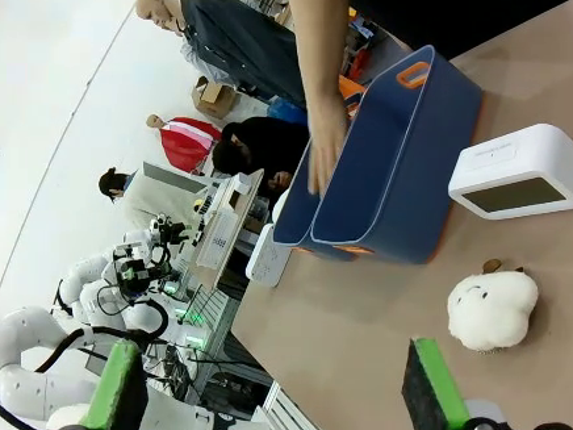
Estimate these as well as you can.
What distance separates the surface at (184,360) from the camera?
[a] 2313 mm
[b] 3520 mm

[a] 2313 mm

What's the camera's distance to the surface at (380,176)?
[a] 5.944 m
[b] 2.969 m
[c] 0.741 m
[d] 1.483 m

[c] 0.741 m

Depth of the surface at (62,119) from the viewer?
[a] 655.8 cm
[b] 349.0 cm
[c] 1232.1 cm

[b] 349.0 cm

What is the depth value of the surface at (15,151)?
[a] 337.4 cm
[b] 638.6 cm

[a] 337.4 cm

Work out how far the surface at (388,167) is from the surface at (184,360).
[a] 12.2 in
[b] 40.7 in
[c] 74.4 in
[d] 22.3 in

[c] 74.4 in

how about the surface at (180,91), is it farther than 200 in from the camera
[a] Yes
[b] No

[b] No

